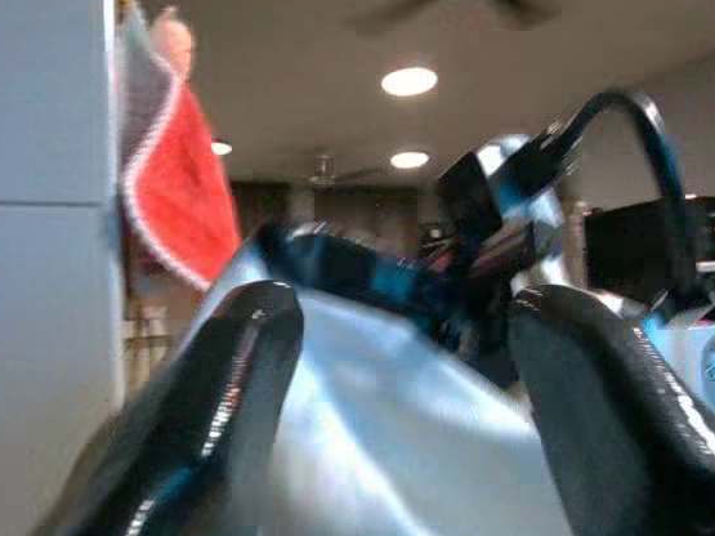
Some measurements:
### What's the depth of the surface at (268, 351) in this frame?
Around 7.6 cm.

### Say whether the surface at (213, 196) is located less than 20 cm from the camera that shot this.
No.

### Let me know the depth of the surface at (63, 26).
Around 37.2 cm.

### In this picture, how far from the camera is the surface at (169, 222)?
Around 41.0 cm.

